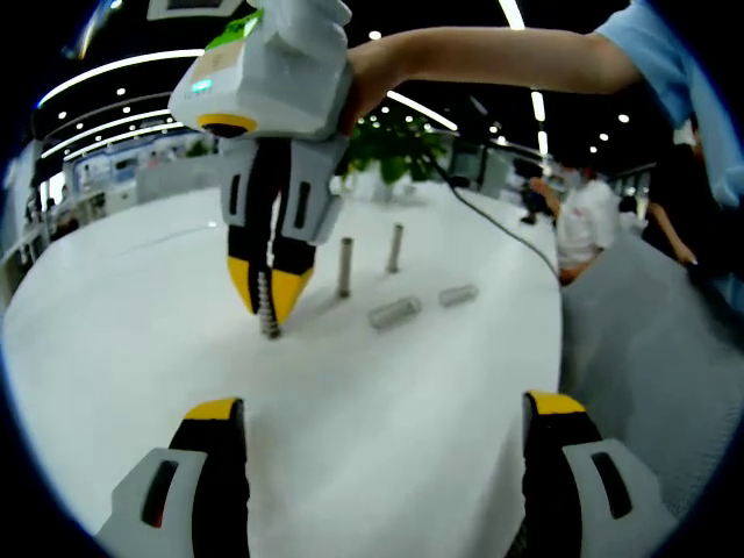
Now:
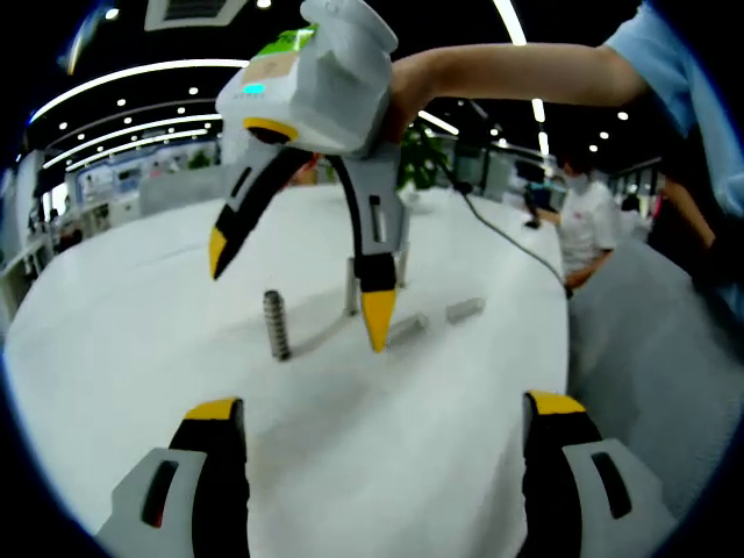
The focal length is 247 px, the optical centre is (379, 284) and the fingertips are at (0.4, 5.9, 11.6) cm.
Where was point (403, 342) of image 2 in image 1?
[395, 325]
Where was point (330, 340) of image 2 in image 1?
[321, 321]
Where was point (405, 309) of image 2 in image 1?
[397, 293]
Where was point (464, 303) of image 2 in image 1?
[457, 289]
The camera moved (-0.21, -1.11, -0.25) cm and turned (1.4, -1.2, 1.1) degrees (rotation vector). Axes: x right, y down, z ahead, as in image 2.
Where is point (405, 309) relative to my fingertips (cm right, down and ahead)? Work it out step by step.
In image 1: (397, 293)
Lens distortion: small
With the camera's turn undone = (397, 293) rotated by (-1.4, 1.2, -1.1) degrees = (402, 299)
Disparity in y = 299 − 309 = -10 px
Pixels from centre = 299 − 284 = 15 px
Depth = (focal length × move down − pixels from centre × move ahead) / disparity = (247 × (-1.11) − 15 × (-0.25)) / (-10) = (-274.17 − (-3.75)) / (-10) = -270.42 / (-10) = 27.0 cm
Right of the camera = (x − centre x) × depth / focal length = (405 − 379) × 27.0 / 247 = 2.8 cm
Down from the camera = (y − centre y) × depth / focal length = (309 − 284) × 27.0 / 247 = 2.7 cm
From the fingertips = (right, down, depth) − fingertips = (2.8, 2.7, 27.0) − (0.4, 5.9, 11.6) = (2.4, -3.2, 15.4) cm
If I closed now, would that point be between the fingertips? no
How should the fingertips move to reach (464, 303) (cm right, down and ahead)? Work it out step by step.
In image 1: (457, 289)
Lens distortion: small
With the camera's turn undone = (457, 289) rotated by (-1.4, 1.2, -1.1) degrees = (463, 294)
Disparity in y = 294 − 303 = -9 px, too small to triangulate
Depth ≈ 25.9 cm
Right of the camera ≈ 9.3 cm
Down from the camera ≈ 2.1 cm
From the fingertips = (right, down, depth) − fingertips = (9.3, 2.1, 25.9) − (0.4, 5.9, 11.6) = (8.9, -3.8, 14.3) cm
If I closed now, would that point be between the fingertips? no
